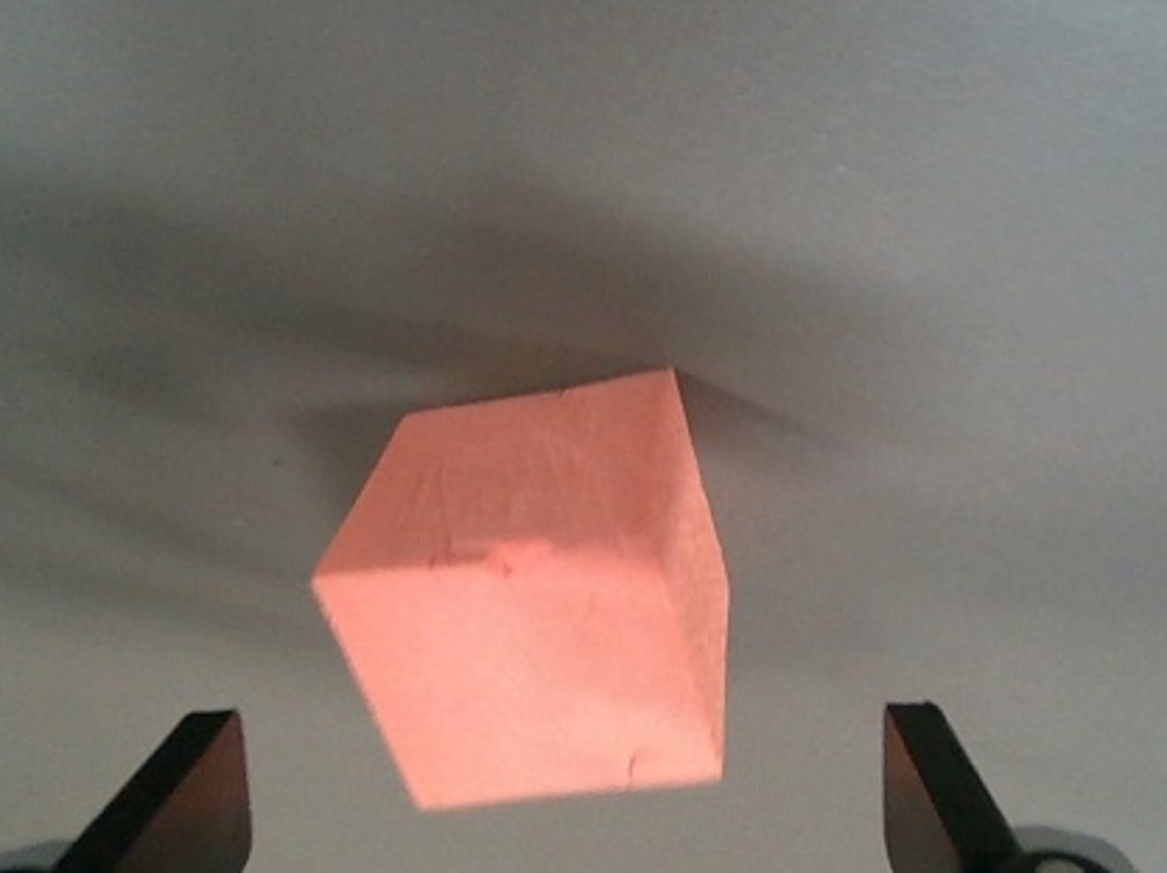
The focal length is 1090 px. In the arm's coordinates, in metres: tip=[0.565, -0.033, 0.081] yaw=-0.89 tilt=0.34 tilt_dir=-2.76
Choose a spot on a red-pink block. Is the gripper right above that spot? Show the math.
Red-pink block: at (524, 569)
Spot straight below the gripper: (592, 611)
Offset right in the image ≈ -0.012 m
Offset up in the image ≈ 0.008 m
Image right, in the arm's axes = (cos(yaw), sin(yaw)) = (cos(-0.89), sin(-0.89)) = (0.629, -0.777)
Image up, in the arm's axes = (-sin(yaw), cos(yaw)) = (0.777, 0.629)
Move = offset right * image right + offset up * image up = -0.012 * (0.629, -0.777) + 0.008 * (0.777, 0.629) = (-0.001, 0.014) m
New position = tip + move = (0.565, -0.033) + (-0.001, 0.014) = (0.564, -0.019) m
Length of the move = sqrt((-0.001)^2 + 0.014^2) = 0.014 m
Lined up (within 0.02 m)? 0.014 < 0.02, so yes
